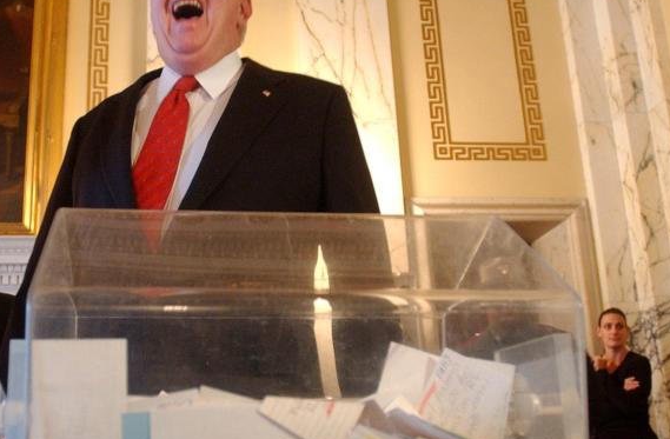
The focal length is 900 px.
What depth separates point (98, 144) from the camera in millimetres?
1454

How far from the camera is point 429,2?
582cm

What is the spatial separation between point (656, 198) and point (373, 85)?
175 centimetres

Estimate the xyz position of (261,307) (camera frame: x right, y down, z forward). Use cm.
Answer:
(-7, 8, 82)

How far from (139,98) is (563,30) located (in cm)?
485

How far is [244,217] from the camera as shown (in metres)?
0.94

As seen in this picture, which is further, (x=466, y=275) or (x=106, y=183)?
(x=106, y=183)

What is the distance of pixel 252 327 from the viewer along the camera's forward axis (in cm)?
81

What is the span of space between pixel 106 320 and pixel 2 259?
4369 millimetres

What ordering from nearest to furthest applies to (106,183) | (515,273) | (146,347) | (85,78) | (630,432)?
(146,347)
(515,273)
(106,183)
(630,432)
(85,78)

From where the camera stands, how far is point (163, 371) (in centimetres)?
76

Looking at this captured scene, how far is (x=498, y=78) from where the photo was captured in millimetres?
5750

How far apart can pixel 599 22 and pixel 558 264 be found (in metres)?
1.57

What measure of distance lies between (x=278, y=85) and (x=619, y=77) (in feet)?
14.7

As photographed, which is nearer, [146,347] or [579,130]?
[146,347]

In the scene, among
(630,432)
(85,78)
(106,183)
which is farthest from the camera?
(85,78)

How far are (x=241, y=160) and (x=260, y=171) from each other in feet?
0.11

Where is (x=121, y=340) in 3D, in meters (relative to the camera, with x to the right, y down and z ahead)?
(-0.18, 0.10, 0.74)

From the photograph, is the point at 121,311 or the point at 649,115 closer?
the point at 121,311

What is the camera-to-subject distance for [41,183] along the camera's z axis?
507 centimetres

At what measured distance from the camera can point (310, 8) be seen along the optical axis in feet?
18.1

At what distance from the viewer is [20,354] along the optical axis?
0.78 m

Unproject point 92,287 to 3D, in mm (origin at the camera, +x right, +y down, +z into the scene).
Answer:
(-219, 62, 794)
